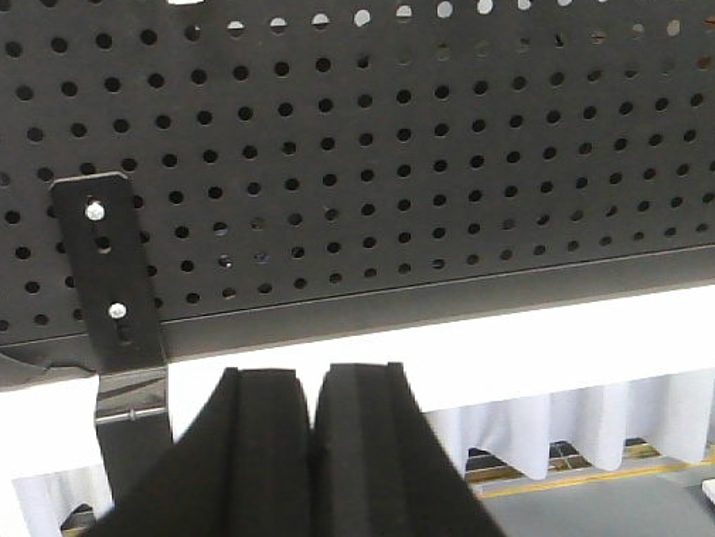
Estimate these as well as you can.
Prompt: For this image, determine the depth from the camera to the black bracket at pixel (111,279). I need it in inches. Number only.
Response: 11.4

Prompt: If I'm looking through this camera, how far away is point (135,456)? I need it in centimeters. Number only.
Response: 29.5

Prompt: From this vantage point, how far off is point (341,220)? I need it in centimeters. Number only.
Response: 30.3

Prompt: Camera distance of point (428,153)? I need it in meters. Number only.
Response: 0.297

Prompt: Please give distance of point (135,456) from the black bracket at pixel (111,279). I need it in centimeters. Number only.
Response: 7.6

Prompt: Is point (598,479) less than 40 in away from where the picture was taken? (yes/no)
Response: no

